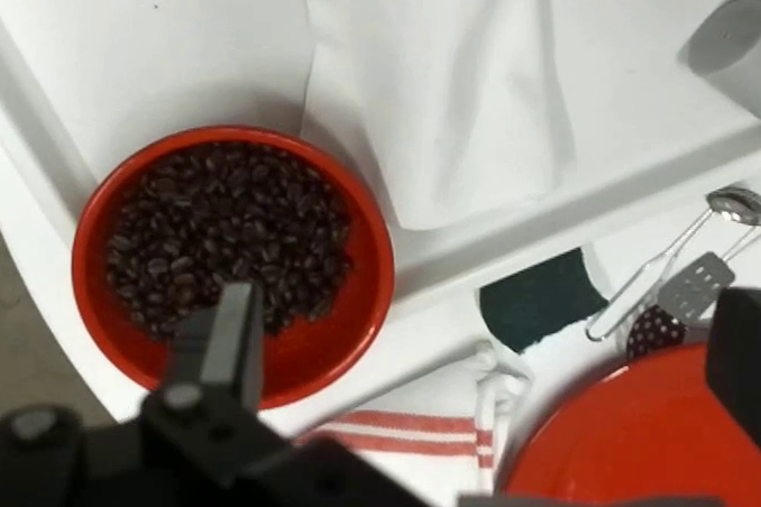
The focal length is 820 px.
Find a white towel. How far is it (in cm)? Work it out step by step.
Location: (432, 92)
Edges: (309, 79), (553, 62)
Apparent size = sqrt((553 - 309)^2 + (79 - 62)^2) = 245 px
Real size: about 13.2 cm
Distance from the camera = focal length * real size / apparent size = 820 * 13.2 / 245 = 44.2 cm
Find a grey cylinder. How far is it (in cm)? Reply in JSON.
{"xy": [746, 53], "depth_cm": 40.0}
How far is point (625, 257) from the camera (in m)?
0.483
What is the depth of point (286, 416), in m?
0.516
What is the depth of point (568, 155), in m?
0.466
